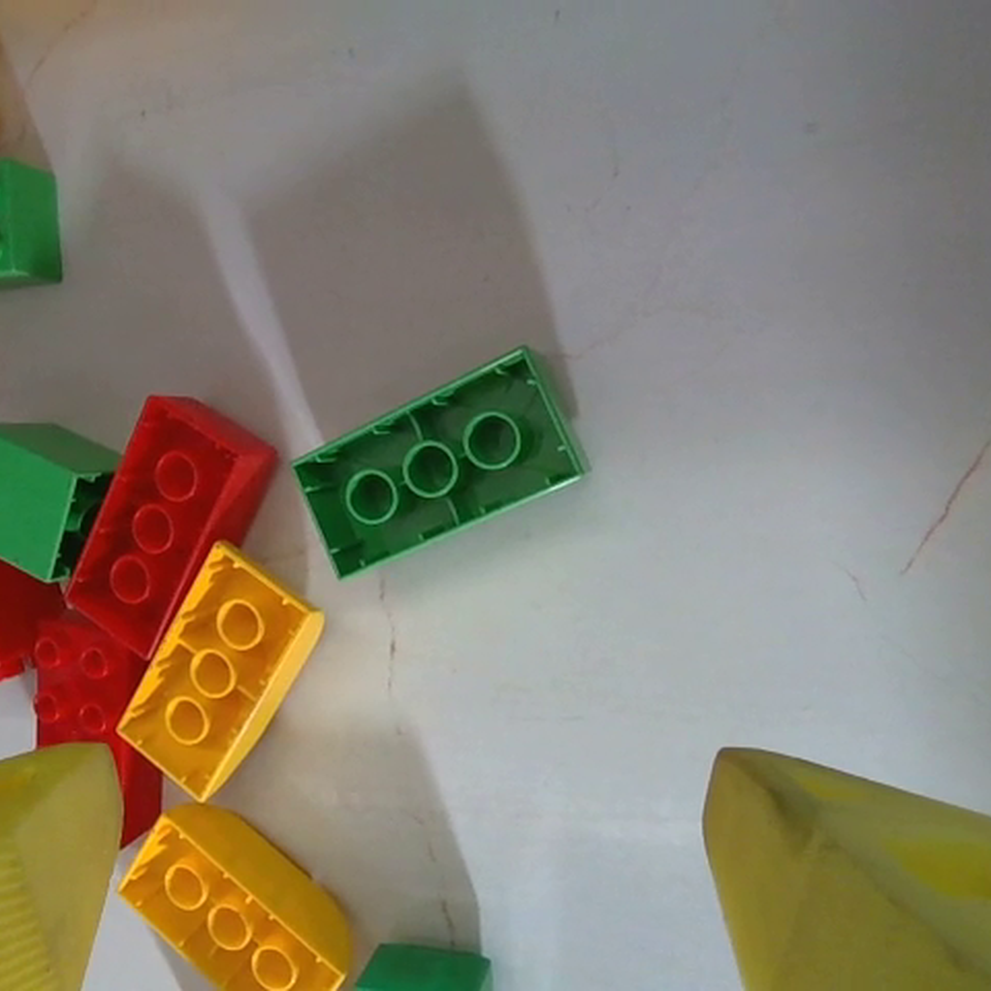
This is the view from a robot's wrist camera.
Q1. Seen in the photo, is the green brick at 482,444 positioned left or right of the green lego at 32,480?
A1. right

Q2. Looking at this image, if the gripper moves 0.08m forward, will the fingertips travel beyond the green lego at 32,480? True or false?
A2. false

